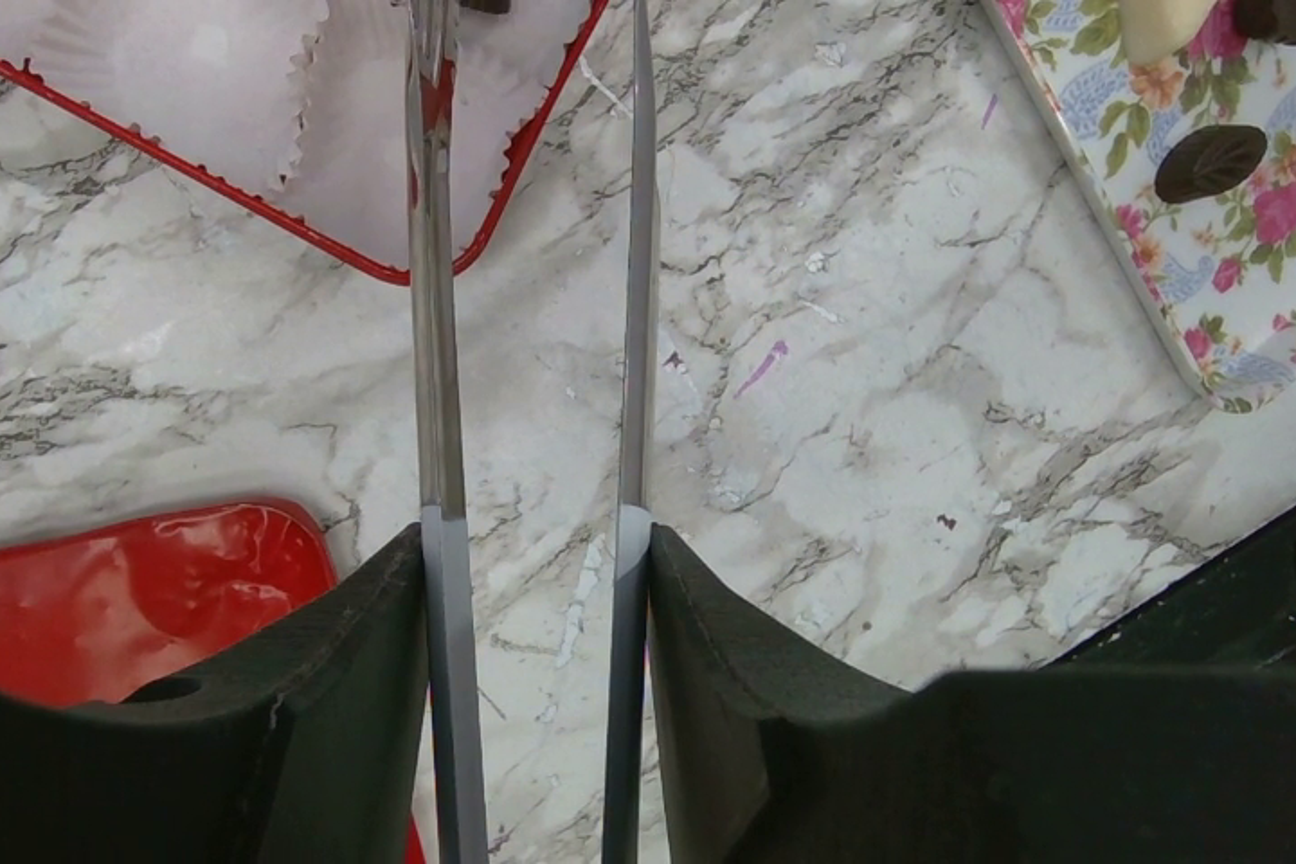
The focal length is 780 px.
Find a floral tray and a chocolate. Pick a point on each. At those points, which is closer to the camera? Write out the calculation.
Floral tray: at (1224, 256), depth ~ 30.8 cm
Chocolate: at (1214, 157), depth ~ 28.0 cm
Comparison: 28.0 < 30.8
Closer: chocolate
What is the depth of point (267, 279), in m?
0.241
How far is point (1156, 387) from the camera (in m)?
0.321
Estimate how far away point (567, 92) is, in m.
0.246
